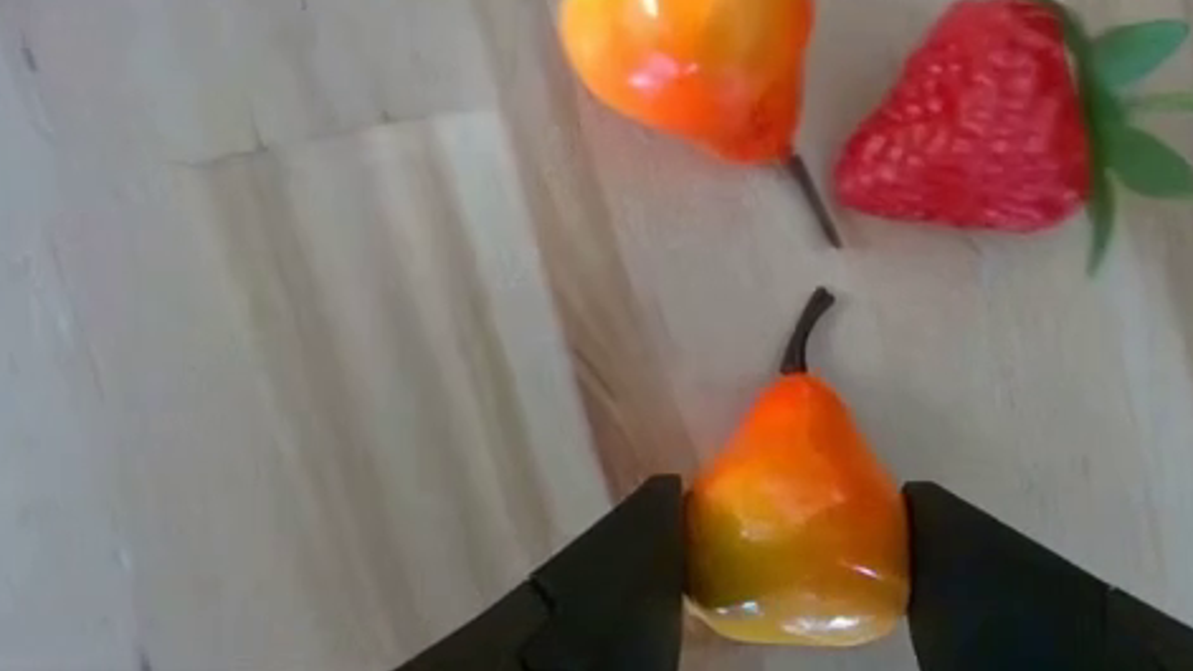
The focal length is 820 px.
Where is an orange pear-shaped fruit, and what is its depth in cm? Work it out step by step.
Location: (791, 515)
Edges: (702, 469), (885, 469)
Span in pixels = 885 - 702 = 183 px
True span ~ 2.2 cm
Depth = focal length * true span / span in pixels = 820 * 2.2 / 183 = 9.9 cm
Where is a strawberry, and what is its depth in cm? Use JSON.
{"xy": [999, 110], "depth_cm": 10.2}
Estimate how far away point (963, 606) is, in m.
0.081
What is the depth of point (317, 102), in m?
0.109
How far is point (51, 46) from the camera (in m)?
0.103
